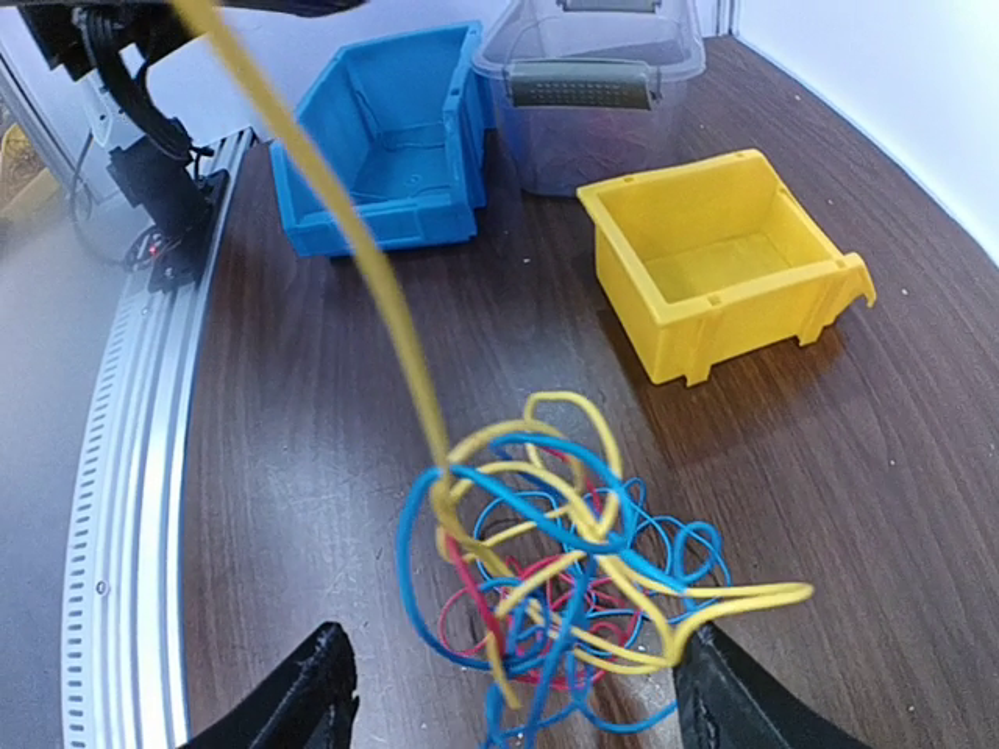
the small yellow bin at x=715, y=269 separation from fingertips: 33.8cm
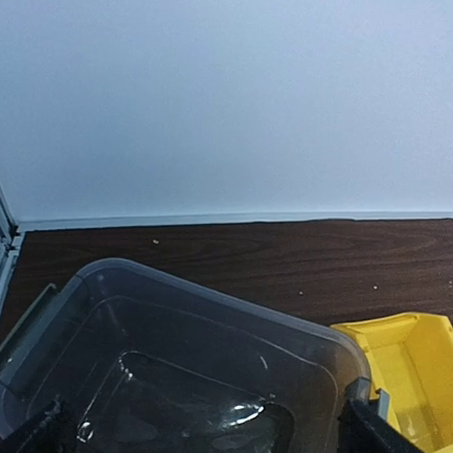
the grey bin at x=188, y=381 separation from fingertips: 26.9cm
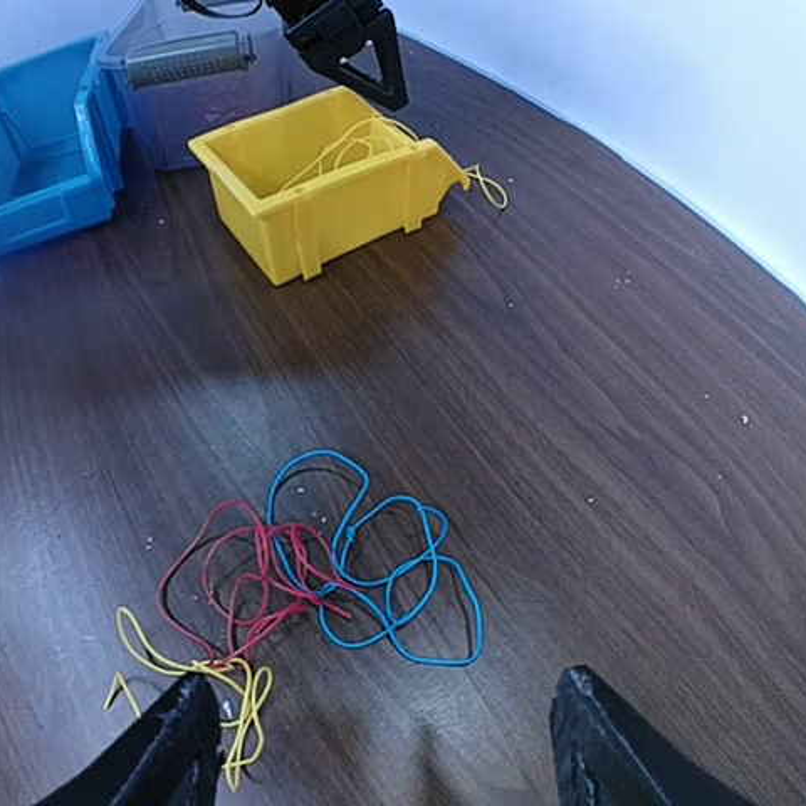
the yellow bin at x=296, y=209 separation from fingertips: 31.0cm
